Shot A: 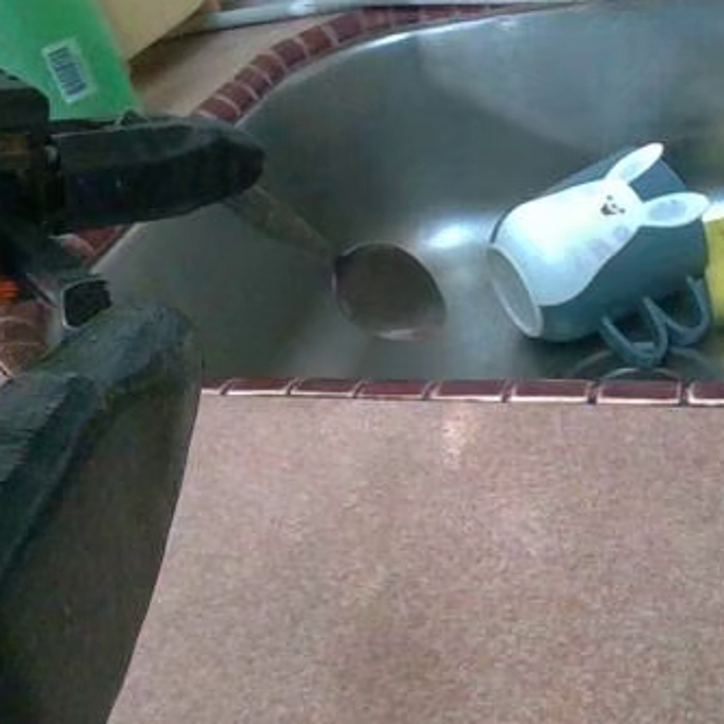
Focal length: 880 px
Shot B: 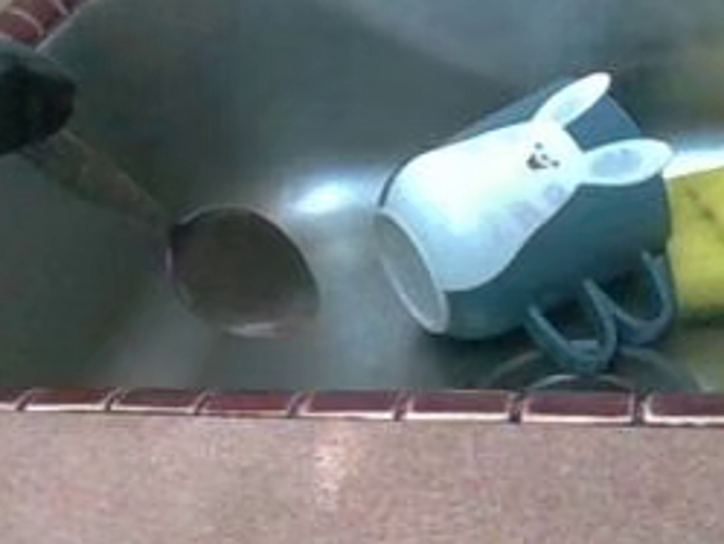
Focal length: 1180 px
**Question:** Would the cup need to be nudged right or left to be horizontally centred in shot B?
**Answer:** left

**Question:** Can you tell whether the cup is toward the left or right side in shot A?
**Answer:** right

